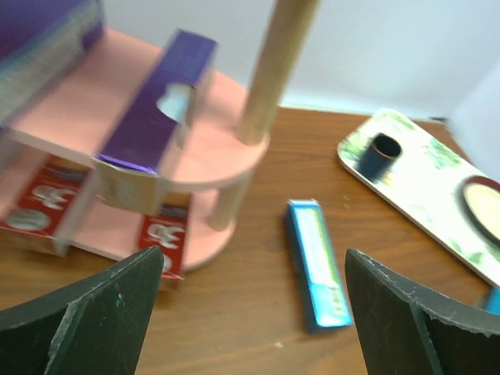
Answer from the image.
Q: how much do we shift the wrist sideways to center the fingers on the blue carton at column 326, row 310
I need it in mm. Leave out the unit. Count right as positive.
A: 80
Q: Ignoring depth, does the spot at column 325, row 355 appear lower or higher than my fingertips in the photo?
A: lower
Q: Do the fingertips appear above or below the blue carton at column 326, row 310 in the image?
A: above
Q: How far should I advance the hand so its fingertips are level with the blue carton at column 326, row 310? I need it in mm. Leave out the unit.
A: 88
